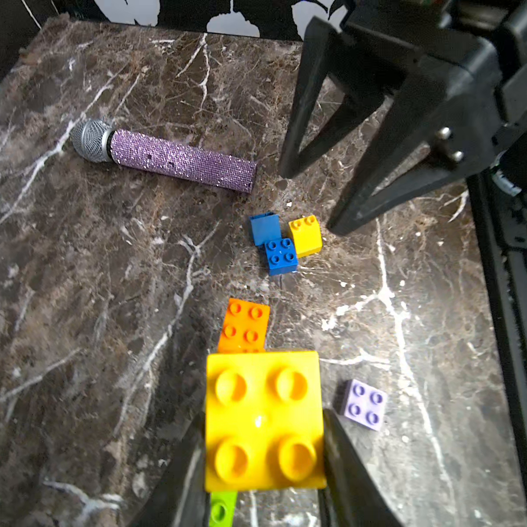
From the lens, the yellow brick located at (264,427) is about 7.9 centimeters away.
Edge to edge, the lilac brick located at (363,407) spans 3.6 centimeters.
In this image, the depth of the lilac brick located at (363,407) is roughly 26.6 centimeters.
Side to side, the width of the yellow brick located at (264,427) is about 3.2 centimeters.
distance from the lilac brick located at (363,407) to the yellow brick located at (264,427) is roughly 22.5 centimeters
